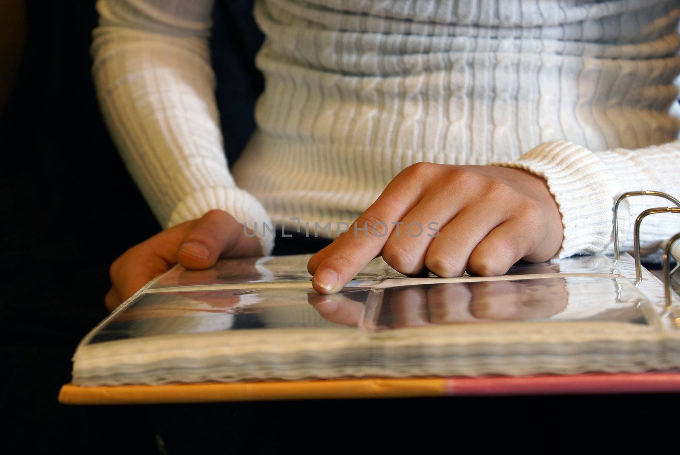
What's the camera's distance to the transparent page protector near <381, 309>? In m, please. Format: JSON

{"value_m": 0.333}

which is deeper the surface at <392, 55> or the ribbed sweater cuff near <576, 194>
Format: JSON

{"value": "surface at <392, 55>"}

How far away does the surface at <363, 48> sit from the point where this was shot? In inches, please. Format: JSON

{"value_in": 22.2}

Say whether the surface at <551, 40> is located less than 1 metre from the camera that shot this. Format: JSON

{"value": true}

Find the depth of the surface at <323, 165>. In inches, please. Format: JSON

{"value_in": 23.7}

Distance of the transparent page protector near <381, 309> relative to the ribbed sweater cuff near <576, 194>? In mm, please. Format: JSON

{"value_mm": 142}

